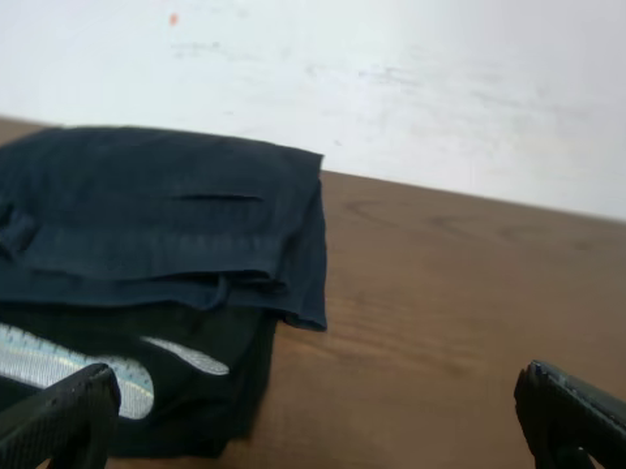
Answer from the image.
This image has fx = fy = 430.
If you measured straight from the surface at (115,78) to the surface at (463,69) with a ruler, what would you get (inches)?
18.0 in
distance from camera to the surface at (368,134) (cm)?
58.5 cm
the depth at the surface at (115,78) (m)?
0.569 m
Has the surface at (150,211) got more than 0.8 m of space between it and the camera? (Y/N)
N
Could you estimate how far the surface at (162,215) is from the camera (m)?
0.309 m
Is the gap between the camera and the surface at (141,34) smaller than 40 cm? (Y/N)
N
